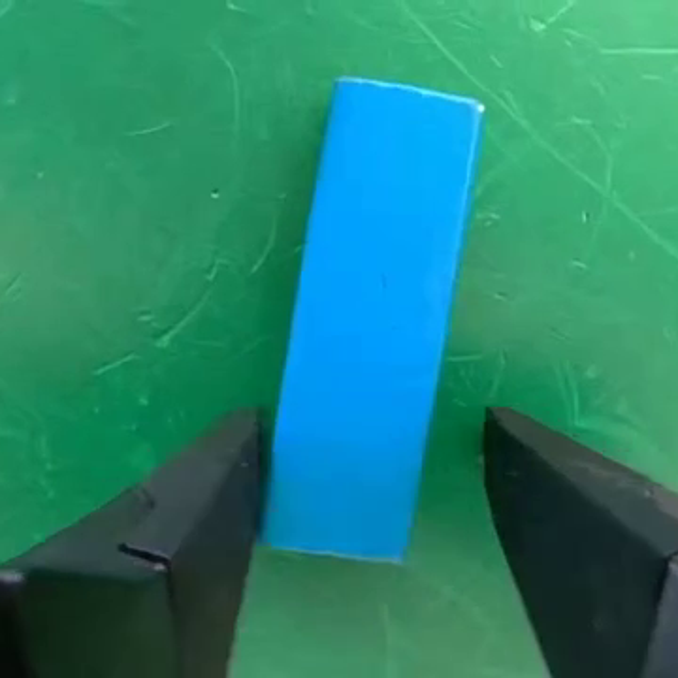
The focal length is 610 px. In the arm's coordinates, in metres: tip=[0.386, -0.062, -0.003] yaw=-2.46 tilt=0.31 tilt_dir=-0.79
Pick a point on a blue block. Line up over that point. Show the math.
Blue block: at (377, 309)
Spot straight below the gripper: (385, 437)
Error right in the picture ≈ -0.002 m
Error up in the picture ≈ 0.023 m
Picture right, in the arm's axes = (cos(yaw), sin(yaw)) = (cos(-2.46), sin(-2.46)) = (-0.777, -0.630)
Picture up, in the arm's axes = (-sin(yaw), cos(yaw)) = (0.630, -0.777)
Move = error right * picture right + error up * picture up = -0.002 * (-0.777, -0.630) + 0.023 * (0.630, -0.777) = (0.016, -0.017) m
New position = tip + move = (0.386, -0.062) + (0.016, -0.017) = (0.402, -0.079) m
Length of the move = sqrt(0.016^2 + (-0.017)^2) = 0.023 m
Lined up before the move (within 0.02 m)? 0.023 >= 0.02, so no
